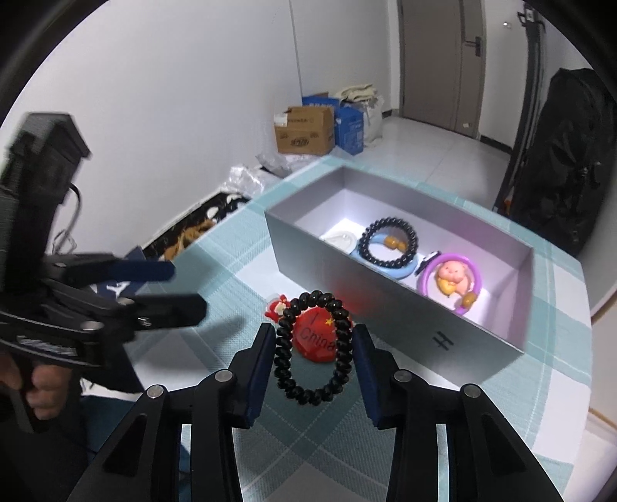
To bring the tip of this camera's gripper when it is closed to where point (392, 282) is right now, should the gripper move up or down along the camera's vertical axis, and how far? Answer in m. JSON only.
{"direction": "up", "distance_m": 0.030}

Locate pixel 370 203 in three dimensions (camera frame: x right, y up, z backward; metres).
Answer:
(0.053, 0.060, -0.213)

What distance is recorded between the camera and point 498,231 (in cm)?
13.7

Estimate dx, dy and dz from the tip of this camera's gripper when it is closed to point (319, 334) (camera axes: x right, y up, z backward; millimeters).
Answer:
(2, -9, -27)

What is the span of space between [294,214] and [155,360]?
0.546 ft

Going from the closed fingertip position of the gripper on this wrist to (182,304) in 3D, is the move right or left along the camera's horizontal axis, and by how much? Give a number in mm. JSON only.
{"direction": "left", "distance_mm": 70}

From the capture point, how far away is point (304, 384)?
5.49 inches

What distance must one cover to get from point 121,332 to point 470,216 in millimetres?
222

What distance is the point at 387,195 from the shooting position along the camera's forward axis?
195mm

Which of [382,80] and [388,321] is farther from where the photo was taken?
[382,80]

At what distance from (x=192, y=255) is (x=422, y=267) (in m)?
0.219

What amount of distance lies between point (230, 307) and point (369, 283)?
11.5cm

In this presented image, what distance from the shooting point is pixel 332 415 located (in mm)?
124

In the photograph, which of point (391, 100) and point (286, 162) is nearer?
point (286, 162)

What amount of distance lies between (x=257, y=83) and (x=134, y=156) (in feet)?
2.159

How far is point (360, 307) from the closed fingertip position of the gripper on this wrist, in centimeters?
3.7

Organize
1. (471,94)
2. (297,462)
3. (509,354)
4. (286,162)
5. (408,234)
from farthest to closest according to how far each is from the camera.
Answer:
(471,94) → (286,162) → (408,234) → (297,462) → (509,354)

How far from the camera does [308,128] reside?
973 millimetres

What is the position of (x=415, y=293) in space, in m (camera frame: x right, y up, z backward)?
(0.049, -0.012, -0.107)

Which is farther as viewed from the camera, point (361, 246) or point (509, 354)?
point (361, 246)

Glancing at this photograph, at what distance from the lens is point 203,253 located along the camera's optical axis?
0.228 m

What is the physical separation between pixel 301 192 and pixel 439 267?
128mm

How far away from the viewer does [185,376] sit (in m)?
0.143

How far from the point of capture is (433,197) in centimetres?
16.5

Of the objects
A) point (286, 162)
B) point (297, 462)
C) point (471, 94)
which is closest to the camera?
point (297, 462)

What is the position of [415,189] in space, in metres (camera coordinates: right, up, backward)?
(0.082, 0.063, -0.173)

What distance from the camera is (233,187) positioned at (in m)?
1.018
